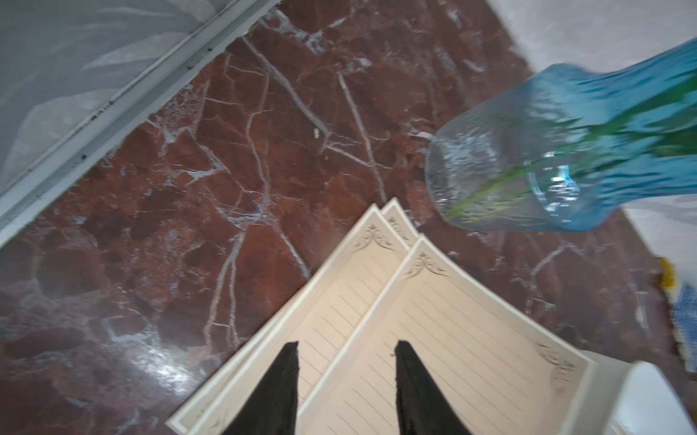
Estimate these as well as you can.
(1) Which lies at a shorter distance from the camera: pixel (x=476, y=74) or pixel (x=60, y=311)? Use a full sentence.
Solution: Of the two, pixel (x=476, y=74) and pixel (x=60, y=311), the one nearest the camera is pixel (x=60, y=311).
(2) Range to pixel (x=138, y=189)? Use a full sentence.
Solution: Pixel (x=138, y=189) lies at roughly 18.2 centimetres from the camera.
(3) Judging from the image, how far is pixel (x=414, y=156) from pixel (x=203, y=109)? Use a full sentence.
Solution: Pixel (x=203, y=109) lies at a distance from pixel (x=414, y=156) of about 20.3 centimetres.
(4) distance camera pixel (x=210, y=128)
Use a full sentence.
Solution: From the look of it, pixel (x=210, y=128) is 20.0 centimetres from the camera.
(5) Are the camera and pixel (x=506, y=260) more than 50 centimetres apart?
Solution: no
